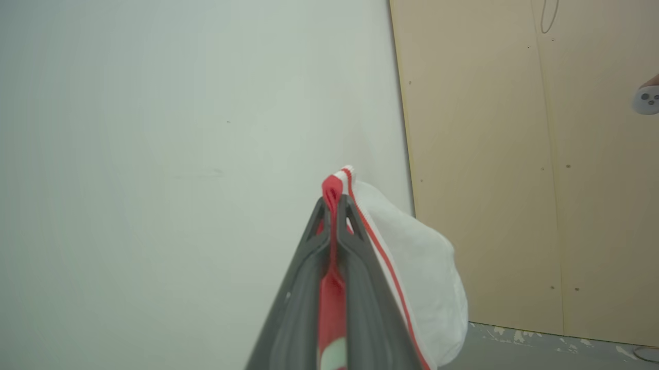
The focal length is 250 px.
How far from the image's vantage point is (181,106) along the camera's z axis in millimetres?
389

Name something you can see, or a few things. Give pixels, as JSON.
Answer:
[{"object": "beige panel", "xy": [515, 154]}, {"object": "white sleeve", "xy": [416, 266]}, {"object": "garment", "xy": [332, 192]}]

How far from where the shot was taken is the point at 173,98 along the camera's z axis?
1.265ft
